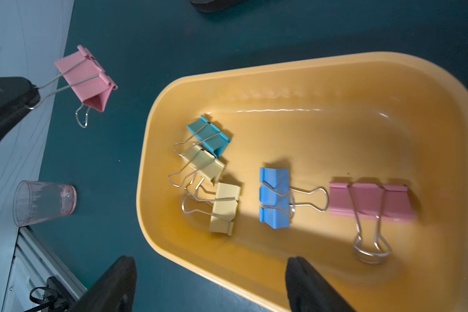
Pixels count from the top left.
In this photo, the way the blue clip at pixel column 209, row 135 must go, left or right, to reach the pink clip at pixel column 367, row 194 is right.
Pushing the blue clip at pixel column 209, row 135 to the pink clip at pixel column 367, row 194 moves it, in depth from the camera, closer
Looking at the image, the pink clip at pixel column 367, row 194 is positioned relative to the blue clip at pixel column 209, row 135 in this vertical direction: down.
